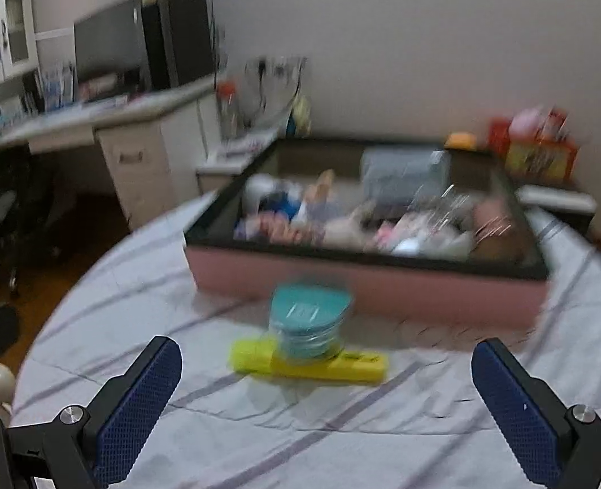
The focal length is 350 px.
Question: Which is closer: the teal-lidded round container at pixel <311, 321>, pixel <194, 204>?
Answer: teal-lidded round container at pixel <311, 321>

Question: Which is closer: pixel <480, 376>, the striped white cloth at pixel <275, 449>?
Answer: pixel <480, 376>

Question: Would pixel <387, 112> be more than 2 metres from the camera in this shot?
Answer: no

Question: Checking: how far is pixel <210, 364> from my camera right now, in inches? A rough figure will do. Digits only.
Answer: 9

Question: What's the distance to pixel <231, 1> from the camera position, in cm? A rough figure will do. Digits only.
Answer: 118

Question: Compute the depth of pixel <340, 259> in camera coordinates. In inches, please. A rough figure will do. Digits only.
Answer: 9

